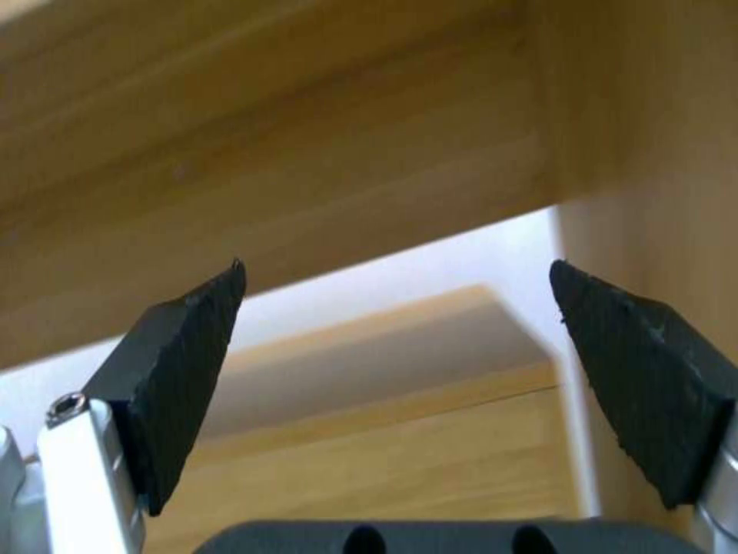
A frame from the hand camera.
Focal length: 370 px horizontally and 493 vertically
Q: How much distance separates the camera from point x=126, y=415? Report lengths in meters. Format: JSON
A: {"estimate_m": 0.069}
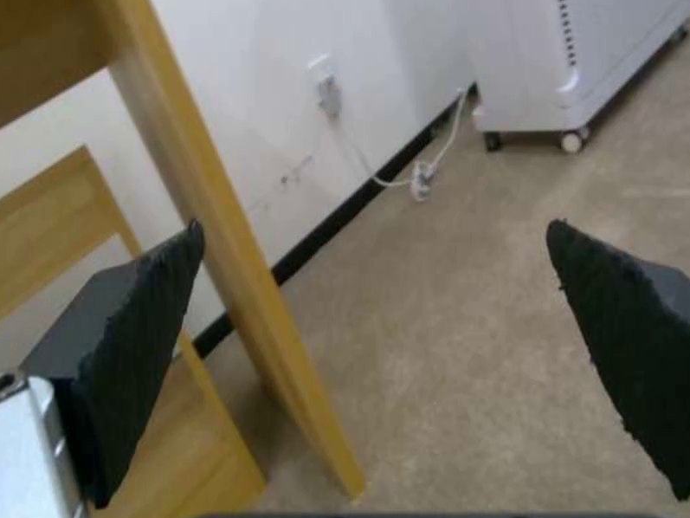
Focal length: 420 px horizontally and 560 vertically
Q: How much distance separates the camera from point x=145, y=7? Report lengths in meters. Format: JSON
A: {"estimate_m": 0.435}
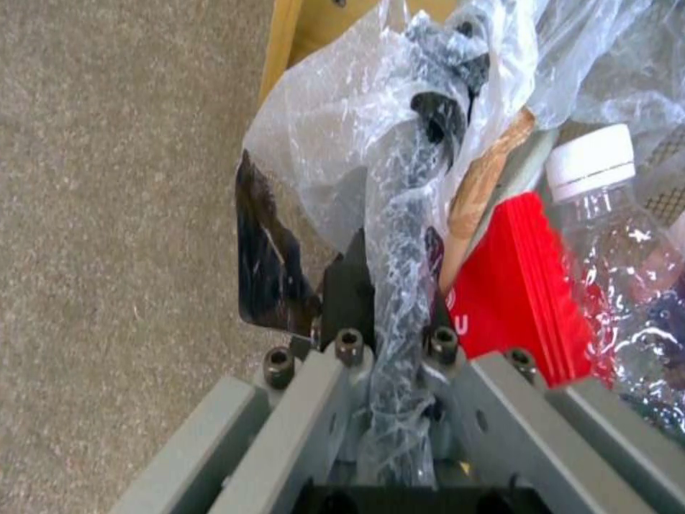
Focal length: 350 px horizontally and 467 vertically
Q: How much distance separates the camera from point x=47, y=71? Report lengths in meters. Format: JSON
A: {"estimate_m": 0.281}
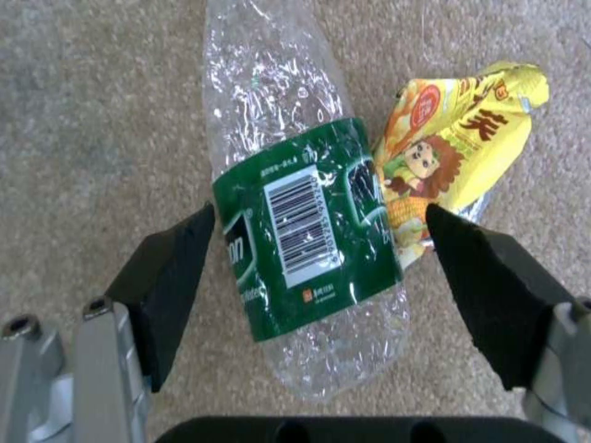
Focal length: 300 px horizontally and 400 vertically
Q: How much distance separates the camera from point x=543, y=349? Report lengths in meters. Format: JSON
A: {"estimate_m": 0.080}
